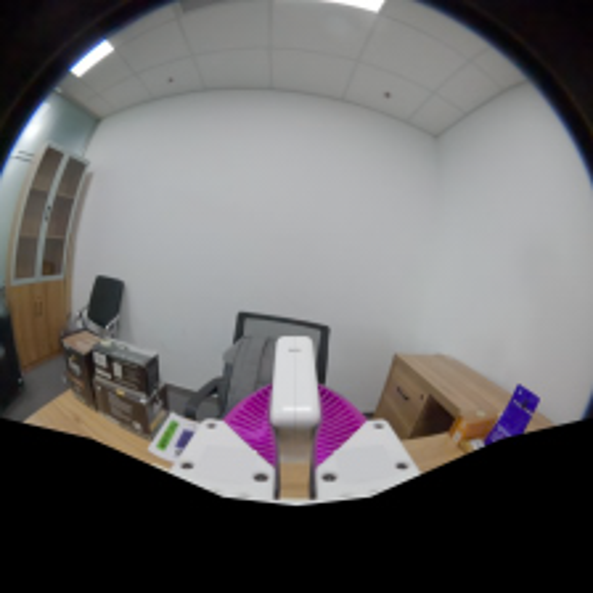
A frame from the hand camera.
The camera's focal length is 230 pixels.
Q: distance between the point at (189, 173) and the point at (144, 313)? I need it in meters. A rough figure will do. Answer: 1.0 metres
Q: distance between the point at (456, 276) and the point at (223, 268)? I need it in meters. A rough figure will do. Answer: 1.5 metres
Q: distance between the point at (419, 311) and the point at (303, 295)? I need it in meters. A rough figure will do. Answer: 0.9 metres
Need the closer of the point at (144, 313) and the point at (416, 337) to the camera. Answer: The point at (144, 313)
At what distance from the camera does the point at (419, 311) appear? I need it in meters. A rough figure will do. Answer: 1.6 metres
Say whether the point at (223, 268) is located less than 3 metres from the camera that shot this. Answer: Yes
what depth is the point at (303, 295) at
I need it in meters. A rough figure will do. Answer: 1.5 metres
Where along the depth axis is the point at (456, 276), counting from the camera? I need it in meters. A rough figure will do. Answer: 1.3 metres
